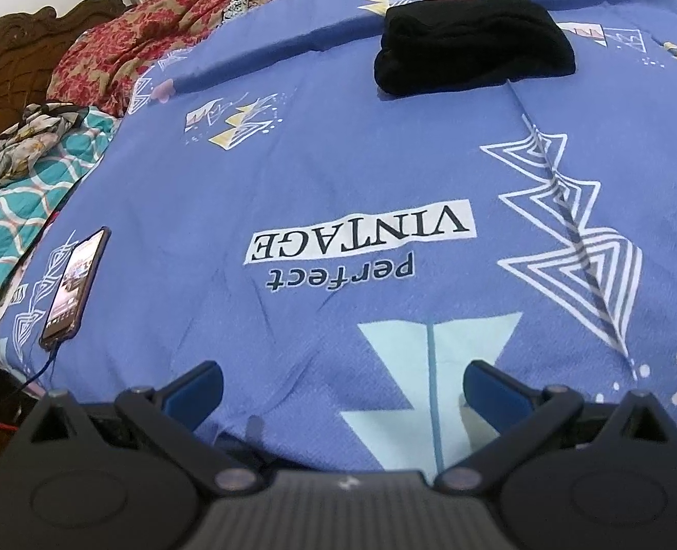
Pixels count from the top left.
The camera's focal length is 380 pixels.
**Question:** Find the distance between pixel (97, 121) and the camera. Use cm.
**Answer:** 68.0 cm

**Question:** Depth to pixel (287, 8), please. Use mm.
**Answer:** 579 mm

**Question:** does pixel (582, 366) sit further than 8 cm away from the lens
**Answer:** Yes

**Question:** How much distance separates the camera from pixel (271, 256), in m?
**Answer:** 0.273 m

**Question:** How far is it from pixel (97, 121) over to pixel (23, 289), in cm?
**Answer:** 43.8 cm

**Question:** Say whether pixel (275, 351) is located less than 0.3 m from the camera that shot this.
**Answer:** Yes

